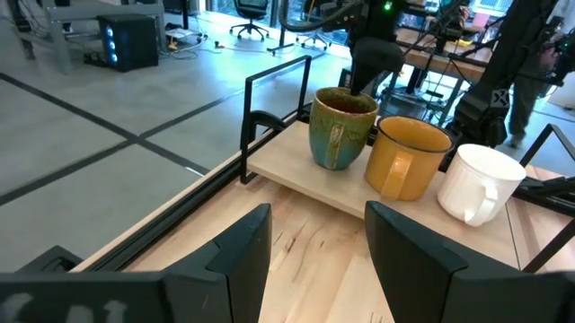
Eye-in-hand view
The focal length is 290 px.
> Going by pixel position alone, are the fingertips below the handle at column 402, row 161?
yes
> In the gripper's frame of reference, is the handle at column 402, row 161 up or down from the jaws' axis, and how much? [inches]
down 2.8 inches
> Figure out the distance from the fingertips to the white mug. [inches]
13.7 inches
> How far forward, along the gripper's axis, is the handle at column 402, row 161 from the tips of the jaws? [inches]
10.6 inches
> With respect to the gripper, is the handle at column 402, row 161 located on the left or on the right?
right
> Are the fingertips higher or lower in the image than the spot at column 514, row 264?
higher
